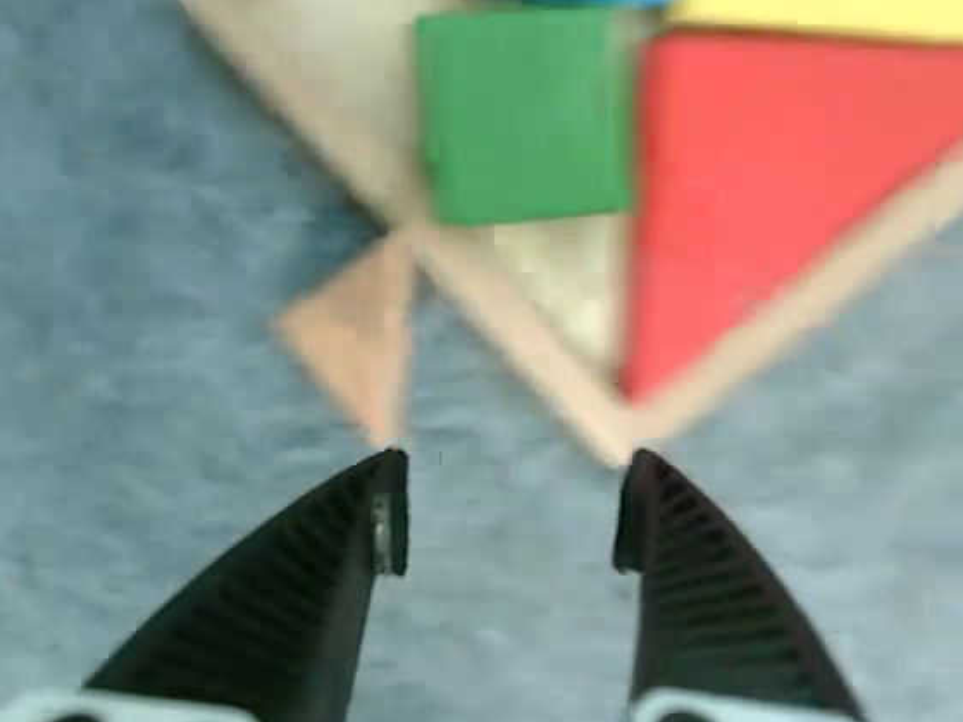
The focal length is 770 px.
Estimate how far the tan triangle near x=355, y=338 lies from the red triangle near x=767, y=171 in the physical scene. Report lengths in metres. 0.082
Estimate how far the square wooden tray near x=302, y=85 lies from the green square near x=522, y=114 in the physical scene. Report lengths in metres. 0.039
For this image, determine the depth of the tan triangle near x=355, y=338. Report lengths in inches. 6.0
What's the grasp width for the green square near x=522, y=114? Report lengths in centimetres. 3.8
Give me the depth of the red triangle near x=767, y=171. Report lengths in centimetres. 13.8
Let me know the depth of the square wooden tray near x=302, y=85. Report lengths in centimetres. 13.7
